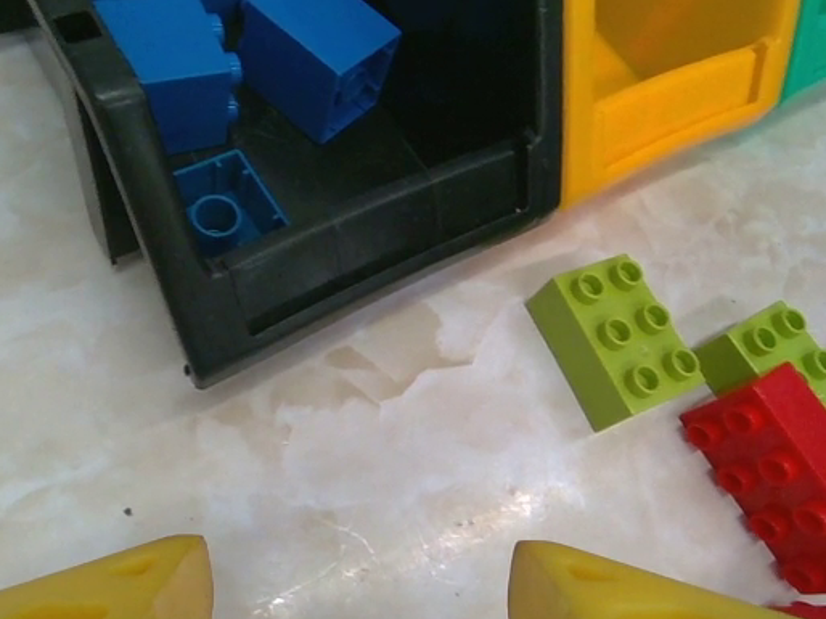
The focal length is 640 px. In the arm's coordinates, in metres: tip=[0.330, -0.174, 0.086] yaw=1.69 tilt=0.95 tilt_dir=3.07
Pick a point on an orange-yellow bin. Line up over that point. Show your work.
Orange-yellow bin: pixel (672, 94)
Spot straight below the gripper: (281, 605)
Error right in the image ~ 0.111 m
Error up in the image ~ 0.154 m
Image right, in the arm's axes = (cos(yaw), sin(yaw)) = (cos(1.69), sin(1.69)) = (-0.119, 0.993)
Image up, in the arm's axes = (-sin(yaw), cos(yaw)) = (-0.993, -0.119)
Move = error right * image right + error up * image up = 0.111 * (-0.119, 0.993) + 0.154 * (-0.993, -0.119) = (-0.166, 0.092) m
Target = tip + move = (0.330, -0.174) + (-0.166, 0.092) = (0.164, -0.082) m
Distance to move = sqrt((-0.166)**2 + 0.092**2) = 0.190 m
Lined up before moving (within 0.02 m)? 0.190 >= 0.02, so no
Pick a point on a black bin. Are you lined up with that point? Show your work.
Black bin: pixel (383, 222)
Spot straight below the gripper: (281, 605)
Error right in the image ~ 0.013 m
Error up in the image ~ 0.087 m
Image right, in the arm's axes = (cos(yaw), sin(yaw)) = (cos(1.69), sin(1.69)) = (-0.119, 0.993)
Image up, in the arm's axes = (-sin(yaw), cos(yaw)) = (-0.993, -0.119)
Move = error right * image right + error up * image up = 0.013 * (-0.119, 0.993) + 0.087 * (-0.993, -0.119) = (-0.088, 0.003) m
Target = tip + move = (0.330, -0.174) + (-0.088, 0.003) = (0.242, -0.171) m
Distance to move = sqrt((-0.088)**2 + 0.003**2) = 0.088 m
Lined up (within 0.02 m)? 0.088 >= 0.02, so no
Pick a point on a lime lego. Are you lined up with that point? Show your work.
Lime lego: pixel (616, 340)
Spot straight below the gripper: (281, 605)
Error right in the image ~ 0.089 m
Error up in the image ~ 0.072 m
Image right, in the arm's axes = (cos(yaw), sin(yaw)) = (cos(1.69), sin(1.69)) = (-0.119, 0.993)
Image up, in the arm's axes = (-sin(yaw), cos(yaw)) = (-0.993, -0.119)
Move = error right * image right + error up * image up = 0.089 * (-0.119, 0.993) + 0.072 * (-0.993, -0.119) = (-0.082, 0.080) m
Target = tip + move = (0.330, -0.174) + (-0.082, 0.080) = (0.248, -0.094) m
Distance to move = sqrt((-0.082)**2 + 0.080**2) = 0.115 m
Lined up (within 0.02 m)? 0.115 >= 0.02, so no
